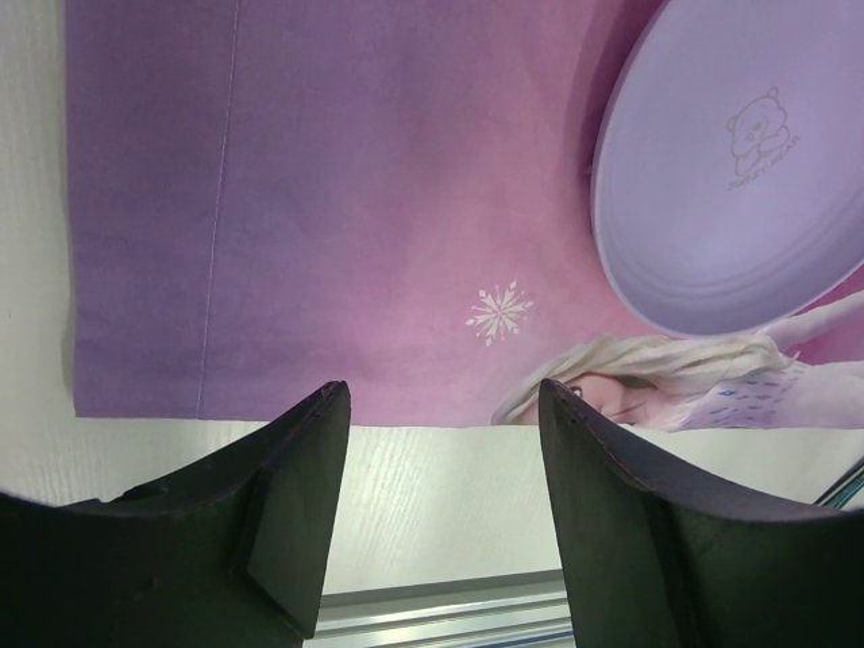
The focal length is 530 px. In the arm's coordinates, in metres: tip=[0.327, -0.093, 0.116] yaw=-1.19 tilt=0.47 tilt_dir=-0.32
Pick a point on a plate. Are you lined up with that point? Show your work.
Plate: at (726, 192)
Going straight down, the gripper lands at: (375, 265)
Offset right in the picture ≈ 0.178 m
Offset up in the picture ≈ 0.017 m
Picture right, in the arm's axes = (cos(yaw), sin(yaw)) = (cos(-1.19), sin(-1.19)) = (0.372, -0.928)
Picture up, in the arm's axes = (-sin(yaw), cos(yaw)) = (0.928, 0.372)
Move = offset right · picture right + offset up · picture up = 0.178 · (0.372, -0.928) + 0.017 · (0.928, 0.372) = (0.082, -0.159) m
Goal = tip + move = (0.327, -0.093) + (0.082, -0.159) = (0.409, -0.252) m
Length of the move = √(0.082² + (-0.159)²) = 0.179 m
Lined up (within 0.02 m)? 0.179 ≥ 0.02, so no
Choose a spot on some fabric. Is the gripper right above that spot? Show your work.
Fabric: at (334, 189)
Going straight down, the gripper lands at: (375, 265)
Offset right in the picture ≈ -0.014 m
Offset up in the picture ≈ 0.035 m
Picture right, in the arm's axes = (cos(yaw), sin(yaw)) = (cos(-1.19), sin(-1.19)) = (0.372, -0.928)
Picture up, in the arm's axes = (-sin(yaw), cos(yaw)) = (0.928, 0.372)
Move = offset right · picture right + offset up · picture up = -0.014 · (0.372, -0.928) + 0.035 · (0.928, 0.372) = (0.027, 0.026) m
Goal = tip + move = (0.327, -0.093) + (0.027, 0.026) = (0.354, -0.067) m
Length of the move = √(0.027² + 0.026²) = 0.037 m
Lined up (within 0.02 m)? 0.037 ≥ 0.02, so no
